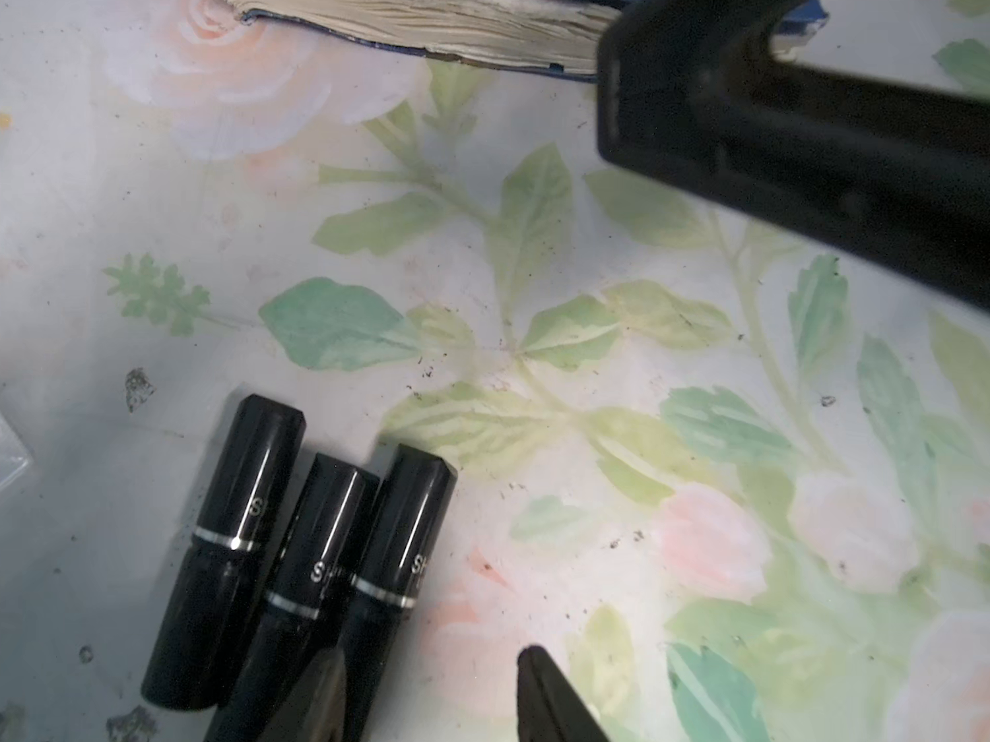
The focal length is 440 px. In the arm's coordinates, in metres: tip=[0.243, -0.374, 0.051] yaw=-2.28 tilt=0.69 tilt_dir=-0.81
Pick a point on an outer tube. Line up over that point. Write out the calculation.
Outer tube: at (404, 568)
Where the gripper would land: (419, 613)
Error right in the image: about -0.005 m
Error up in the image: about 0.015 m
Image right, in the arm's axes = (cos(yaw), sin(yaw)) = (cos(-2.28), sin(-2.28)) = (-0.651, -0.759)
Image up, in the arm's axes = (-sin(yaw), cos(yaw)) = (0.759, -0.651)
Move = error right * image right + error up * image up = -0.005 * (-0.651, -0.759) + 0.015 * (0.759, -0.651) = (0.015, -0.006) m
New position = tip + move = (0.243, -0.374) + (0.015, -0.006) = (0.258, -0.380) m
Distance to move = sqrt(0.015^2 + (-0.006)^2) = 0.016 m
Lined up already (within 0.02 m)? 0.016 < 0.02, so yes
